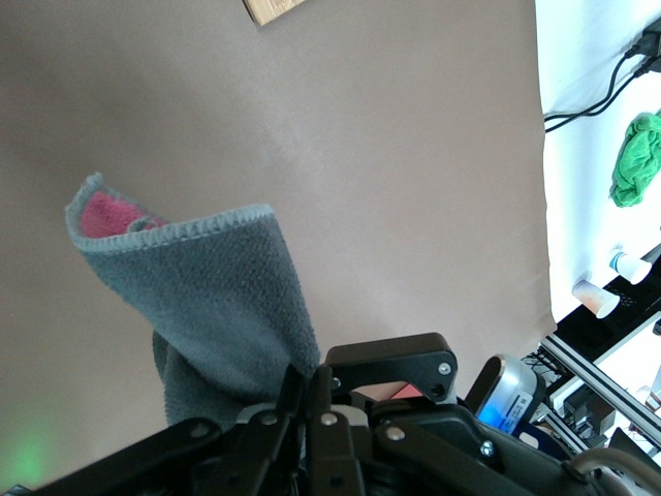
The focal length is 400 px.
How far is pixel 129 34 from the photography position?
1.160 feet

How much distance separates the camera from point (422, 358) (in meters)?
0.187

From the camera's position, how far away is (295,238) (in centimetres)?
55.9

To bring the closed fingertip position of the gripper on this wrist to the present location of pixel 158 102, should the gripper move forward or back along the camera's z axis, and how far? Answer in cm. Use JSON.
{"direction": "forward", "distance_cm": 22.9}

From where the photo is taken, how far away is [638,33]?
658 mm

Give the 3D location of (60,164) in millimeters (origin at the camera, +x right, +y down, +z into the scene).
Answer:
(-264, -84, 382)

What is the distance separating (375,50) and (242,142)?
0.189 m

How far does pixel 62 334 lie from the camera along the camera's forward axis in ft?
1.555

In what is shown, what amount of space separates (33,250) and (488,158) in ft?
2.069

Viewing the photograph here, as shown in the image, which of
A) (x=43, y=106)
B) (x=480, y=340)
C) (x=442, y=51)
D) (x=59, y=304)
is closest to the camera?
(x=43, y=106)

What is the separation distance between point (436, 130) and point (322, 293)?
0.300 meters

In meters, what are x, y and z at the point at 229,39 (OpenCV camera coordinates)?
(-0.102, -0.209, 0.391)

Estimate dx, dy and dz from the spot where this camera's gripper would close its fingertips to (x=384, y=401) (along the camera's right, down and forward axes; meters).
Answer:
(0.035, 0.011, 0.033)

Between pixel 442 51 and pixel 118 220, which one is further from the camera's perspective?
pixel 442 51

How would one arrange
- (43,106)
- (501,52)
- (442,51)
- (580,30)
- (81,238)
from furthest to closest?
(580,30) > (501,52) > (442,51) > (43,106) > (81,238)

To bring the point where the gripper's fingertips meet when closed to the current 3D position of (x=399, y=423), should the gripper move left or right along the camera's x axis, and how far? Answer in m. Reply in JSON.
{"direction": "right", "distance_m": 0.029}

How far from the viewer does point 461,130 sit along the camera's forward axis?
594mm

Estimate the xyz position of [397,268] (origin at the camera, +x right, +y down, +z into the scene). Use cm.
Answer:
(11.0, 2.7, 69.4)

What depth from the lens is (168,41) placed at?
370 mm

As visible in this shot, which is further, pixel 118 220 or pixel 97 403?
pixel 97 403

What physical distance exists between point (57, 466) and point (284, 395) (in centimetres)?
64.7

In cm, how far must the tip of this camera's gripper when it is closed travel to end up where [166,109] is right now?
35.0

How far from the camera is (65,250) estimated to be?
0.426 metres

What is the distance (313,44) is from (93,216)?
0.370 metres

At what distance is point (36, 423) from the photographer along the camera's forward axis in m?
0.525

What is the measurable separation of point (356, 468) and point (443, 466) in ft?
0.074

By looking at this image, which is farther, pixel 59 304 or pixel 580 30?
pixel 580 30
